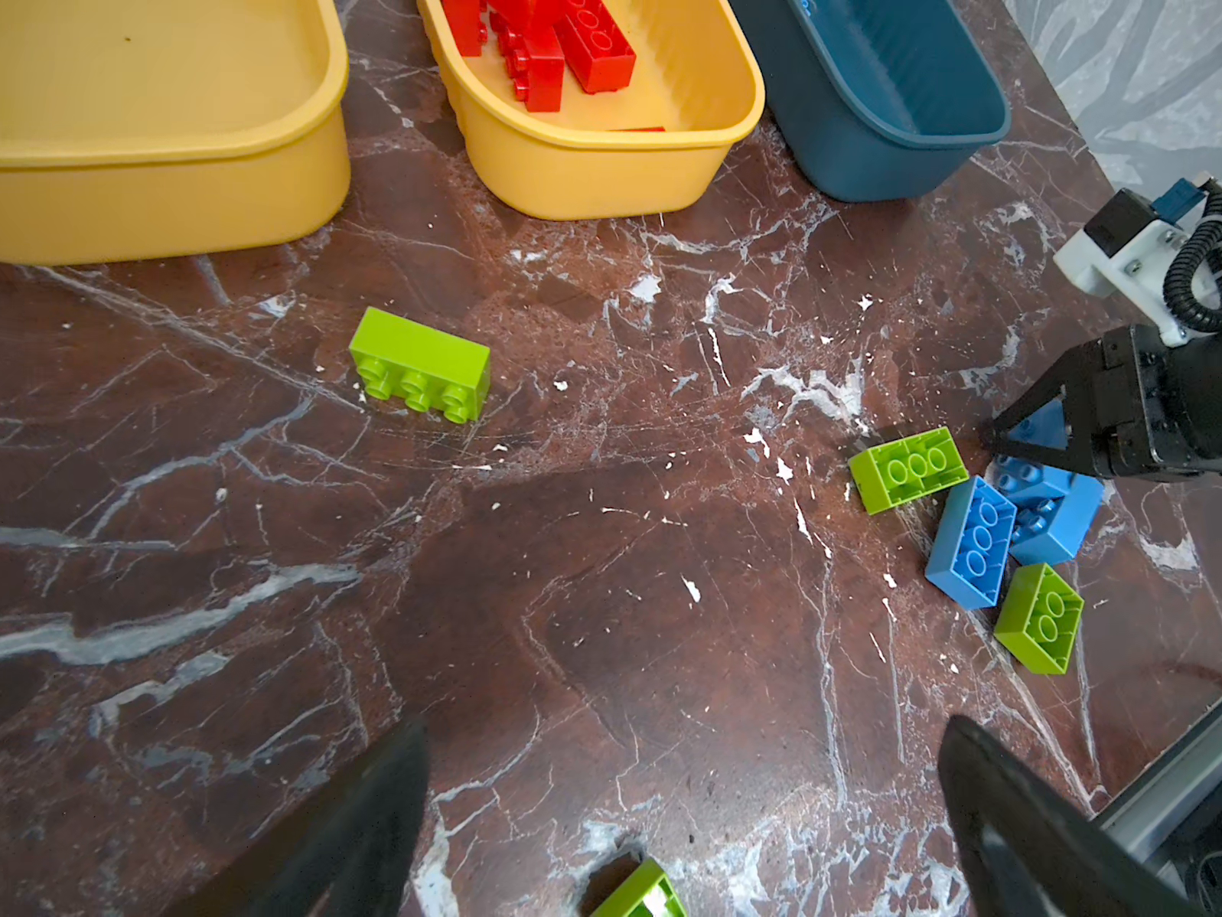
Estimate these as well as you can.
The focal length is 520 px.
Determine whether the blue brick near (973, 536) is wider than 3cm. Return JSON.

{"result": true}

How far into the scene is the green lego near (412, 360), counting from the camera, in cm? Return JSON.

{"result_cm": 20.6}

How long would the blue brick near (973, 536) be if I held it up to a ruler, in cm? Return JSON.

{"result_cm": 7.0}

